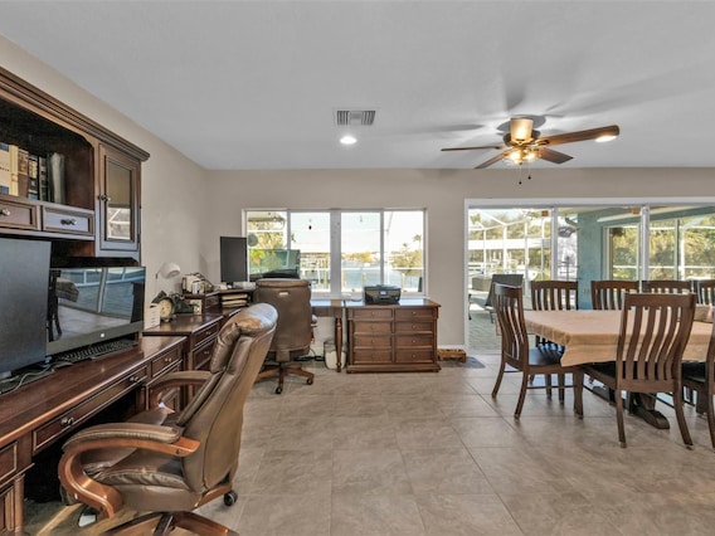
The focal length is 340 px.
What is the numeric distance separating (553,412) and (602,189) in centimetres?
332

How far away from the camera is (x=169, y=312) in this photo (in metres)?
2.89

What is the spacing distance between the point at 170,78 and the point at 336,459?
8.89 feet

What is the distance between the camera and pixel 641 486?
203 cm

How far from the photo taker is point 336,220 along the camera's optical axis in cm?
466

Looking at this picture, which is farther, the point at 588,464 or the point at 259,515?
the point at 588,464

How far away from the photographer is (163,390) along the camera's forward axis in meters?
1.95

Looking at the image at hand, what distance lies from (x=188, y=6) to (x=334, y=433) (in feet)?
8.97

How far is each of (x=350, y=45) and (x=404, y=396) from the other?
2858 mm

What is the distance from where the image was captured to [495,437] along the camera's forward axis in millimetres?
2553

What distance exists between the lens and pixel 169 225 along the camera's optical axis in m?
3.39

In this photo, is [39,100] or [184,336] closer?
[39,100]

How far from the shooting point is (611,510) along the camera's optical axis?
1.84 metres

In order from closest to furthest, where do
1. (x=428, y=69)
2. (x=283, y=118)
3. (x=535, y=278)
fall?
(x=428, y=69)
(x=283, y=118)
(x=535, y=278)

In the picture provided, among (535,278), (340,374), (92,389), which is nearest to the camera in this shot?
(92,389)

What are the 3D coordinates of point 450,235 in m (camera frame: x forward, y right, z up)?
(4.69, 1.24, 0.43)

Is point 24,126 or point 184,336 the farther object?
point 184,336

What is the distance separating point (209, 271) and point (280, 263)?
95 cm

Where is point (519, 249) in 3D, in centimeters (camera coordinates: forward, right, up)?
(486, 223, 25)

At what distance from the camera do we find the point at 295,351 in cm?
344

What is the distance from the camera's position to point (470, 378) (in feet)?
12.5

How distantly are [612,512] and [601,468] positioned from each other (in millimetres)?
417

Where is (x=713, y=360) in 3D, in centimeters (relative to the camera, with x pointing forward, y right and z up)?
(244, 240, -63)
